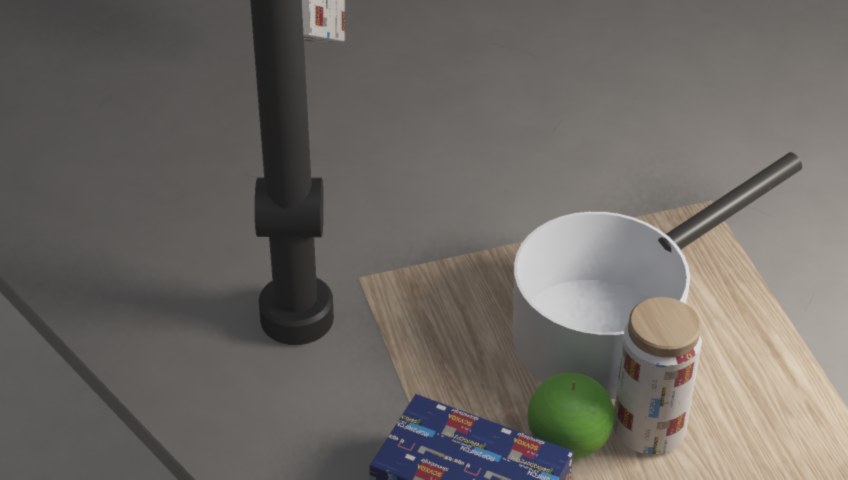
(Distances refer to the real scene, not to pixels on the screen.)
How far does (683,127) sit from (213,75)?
0.56 meters

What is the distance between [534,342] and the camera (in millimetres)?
1622

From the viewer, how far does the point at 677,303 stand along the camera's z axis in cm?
152.0

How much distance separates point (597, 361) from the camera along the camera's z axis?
1594mm

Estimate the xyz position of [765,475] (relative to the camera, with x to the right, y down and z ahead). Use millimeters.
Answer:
(319, 220, 1568)

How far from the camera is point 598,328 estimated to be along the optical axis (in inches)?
66.85

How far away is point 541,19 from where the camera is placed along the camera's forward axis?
2087 mm

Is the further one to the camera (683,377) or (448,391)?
(448,391)

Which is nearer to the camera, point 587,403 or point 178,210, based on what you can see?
point 587,403

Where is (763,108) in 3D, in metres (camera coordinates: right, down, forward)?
(0.397, -0.154, 1.963)

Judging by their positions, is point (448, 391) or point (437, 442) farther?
point (448, 391)

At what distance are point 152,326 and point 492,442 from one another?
1.303 feet

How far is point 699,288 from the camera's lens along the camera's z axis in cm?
174.6

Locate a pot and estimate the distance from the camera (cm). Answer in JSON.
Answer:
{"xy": [607, 279], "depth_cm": 174.5}

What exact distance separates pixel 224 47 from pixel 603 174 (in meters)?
0.50

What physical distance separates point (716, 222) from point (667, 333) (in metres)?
0.22

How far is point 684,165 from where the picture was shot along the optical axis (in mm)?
1888

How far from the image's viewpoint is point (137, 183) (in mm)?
1861
